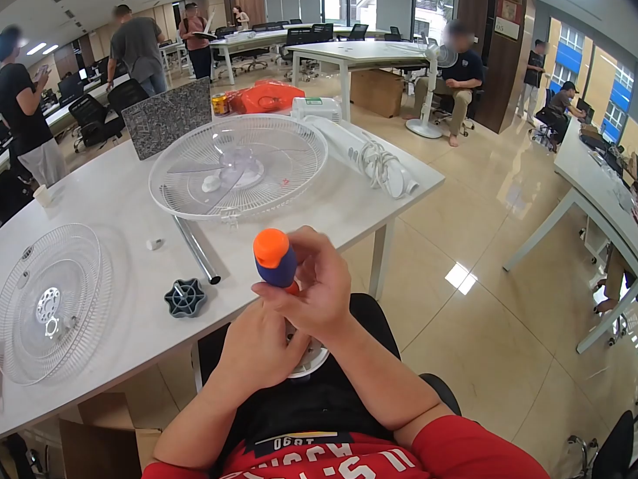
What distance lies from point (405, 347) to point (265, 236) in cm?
114.8

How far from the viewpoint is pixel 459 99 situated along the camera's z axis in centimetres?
222.0

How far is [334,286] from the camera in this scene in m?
0.25

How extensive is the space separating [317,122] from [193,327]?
61.6 cm

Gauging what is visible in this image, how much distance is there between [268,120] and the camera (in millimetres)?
772

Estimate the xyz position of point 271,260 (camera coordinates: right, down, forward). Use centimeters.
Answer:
(-3.4, 1.6, 19.4)

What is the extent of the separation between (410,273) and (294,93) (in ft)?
3.44

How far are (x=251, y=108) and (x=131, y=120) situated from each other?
1.463ft

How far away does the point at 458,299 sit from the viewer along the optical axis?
1318mm

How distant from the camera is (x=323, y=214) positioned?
570 mm

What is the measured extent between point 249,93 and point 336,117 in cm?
39.1

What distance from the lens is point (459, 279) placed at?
4.578 ft

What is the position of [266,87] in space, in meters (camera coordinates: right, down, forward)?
(-0.193, -0.589, 0.907)

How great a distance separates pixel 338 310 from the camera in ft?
0.85

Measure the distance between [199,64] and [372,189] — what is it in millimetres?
5376

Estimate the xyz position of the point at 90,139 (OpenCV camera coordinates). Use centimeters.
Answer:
(-246.6, -112.1, 197.7)

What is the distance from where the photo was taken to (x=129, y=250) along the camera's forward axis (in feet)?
1.61

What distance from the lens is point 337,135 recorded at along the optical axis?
68.1 cm
